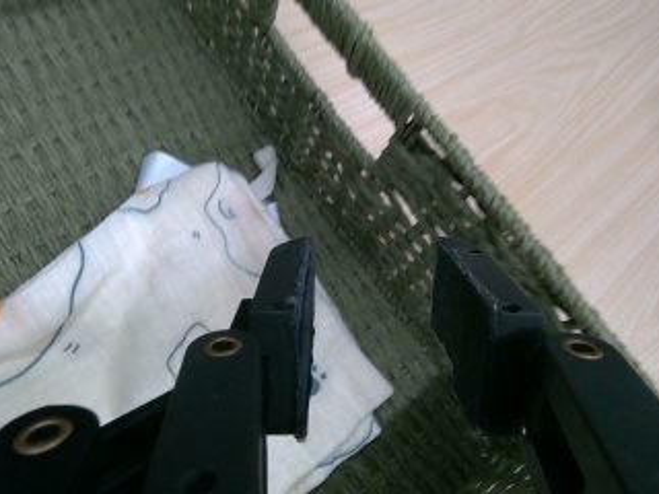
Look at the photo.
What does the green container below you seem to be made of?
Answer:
Woven cord or wicker-like strands
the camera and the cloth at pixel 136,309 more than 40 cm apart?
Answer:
no
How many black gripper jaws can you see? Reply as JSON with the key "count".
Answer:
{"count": 2}
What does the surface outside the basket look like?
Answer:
Pale wood-grain surface
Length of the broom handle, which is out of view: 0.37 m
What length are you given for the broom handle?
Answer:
0.37 m
